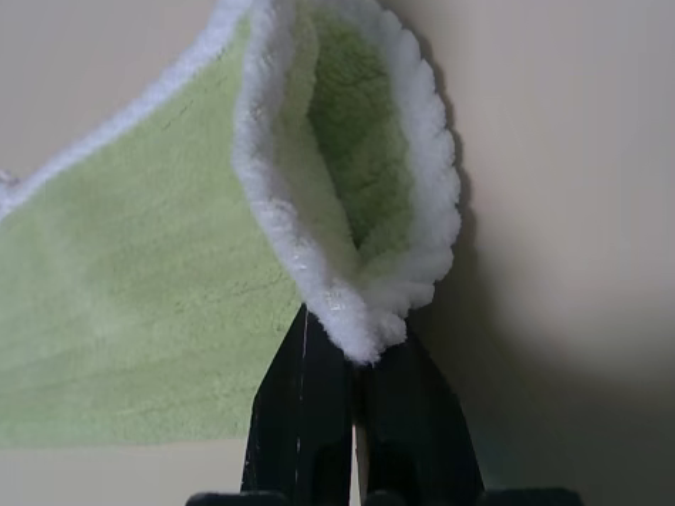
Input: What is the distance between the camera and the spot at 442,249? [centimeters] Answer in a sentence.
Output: I'd say 11.8 cm.
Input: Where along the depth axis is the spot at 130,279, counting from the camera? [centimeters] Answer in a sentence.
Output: It's 17.9 cm away.
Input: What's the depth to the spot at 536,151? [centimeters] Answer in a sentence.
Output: I'd say 11.6 cm.
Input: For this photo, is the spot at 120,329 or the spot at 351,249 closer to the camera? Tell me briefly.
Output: The spot at 351,249, it seems.
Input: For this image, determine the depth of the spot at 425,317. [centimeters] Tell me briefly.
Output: Estimated at 12.5 cm.
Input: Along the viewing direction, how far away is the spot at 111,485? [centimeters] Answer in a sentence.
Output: I'd estimate 19.1 cm.
